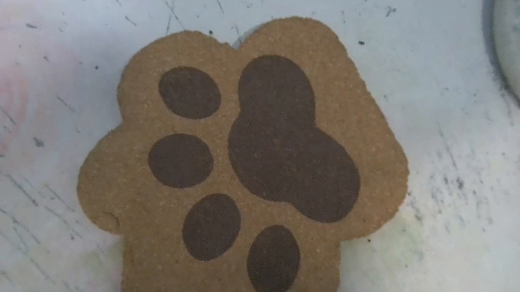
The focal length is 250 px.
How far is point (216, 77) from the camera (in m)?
0.104
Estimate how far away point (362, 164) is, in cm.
10.3
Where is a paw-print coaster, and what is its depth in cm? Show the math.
Position in the image: (249, 166)
Endpoints: (124, 241), (375, 102)
Span in the image = sqrt((375 - 124)^2 + (241 - 102)^2) = 287 px
True span ≈ 11.4 cm
Depth = focal length * true span / span in the image = 250 * 11.4 / 287 = 9.9 cm
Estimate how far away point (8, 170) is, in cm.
10.4
